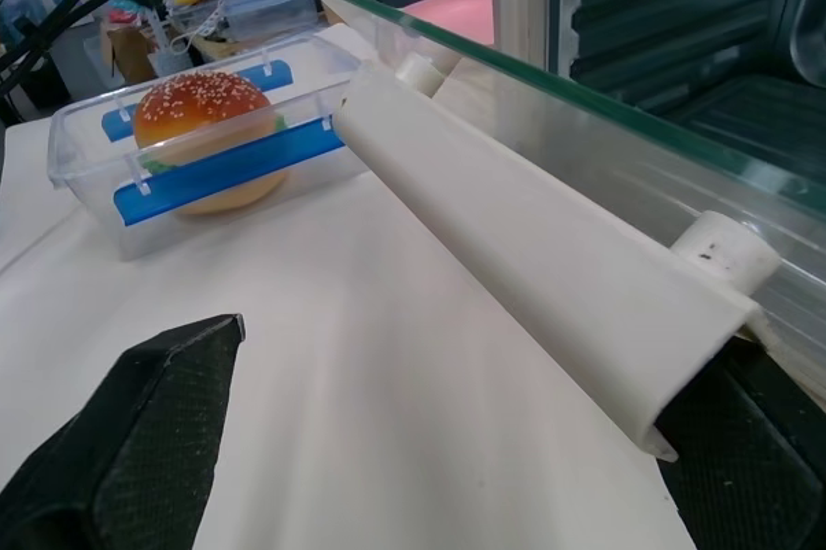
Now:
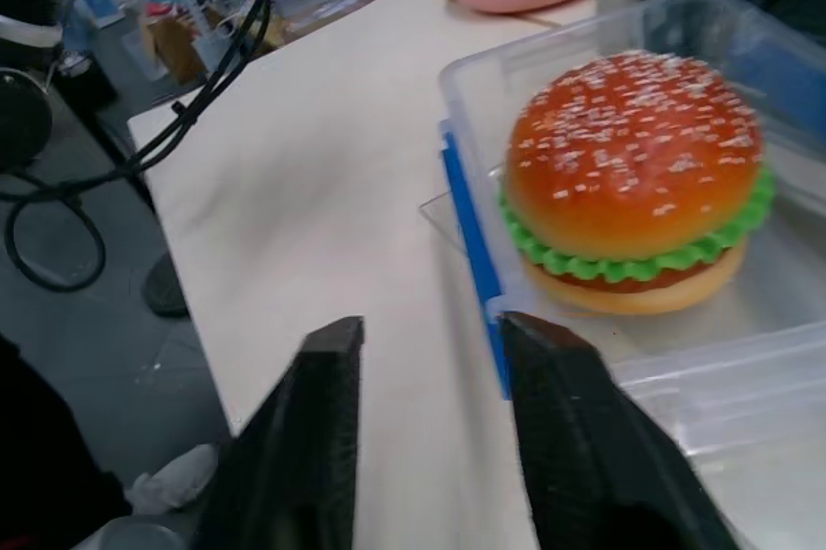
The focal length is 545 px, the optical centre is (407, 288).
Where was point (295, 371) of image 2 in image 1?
on the gripper
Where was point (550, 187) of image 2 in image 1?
moved
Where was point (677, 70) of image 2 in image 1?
moved
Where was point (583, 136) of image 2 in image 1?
moved
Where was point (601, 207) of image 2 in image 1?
moved
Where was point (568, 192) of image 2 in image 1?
moved
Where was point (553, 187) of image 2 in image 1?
moved
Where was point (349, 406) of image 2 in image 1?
on the gripper
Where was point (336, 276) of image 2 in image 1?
hidden
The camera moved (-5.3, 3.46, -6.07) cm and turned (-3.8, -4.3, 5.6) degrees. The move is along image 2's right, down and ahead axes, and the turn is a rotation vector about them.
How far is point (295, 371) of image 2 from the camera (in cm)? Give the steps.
Match in image 1: it moves with the camera, so can't triangulate
Depth ≈ 7.4 cm
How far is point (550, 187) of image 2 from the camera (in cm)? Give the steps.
Match in image 1: it moved, so can't triangulate
Depth ≈ 20.1 cm
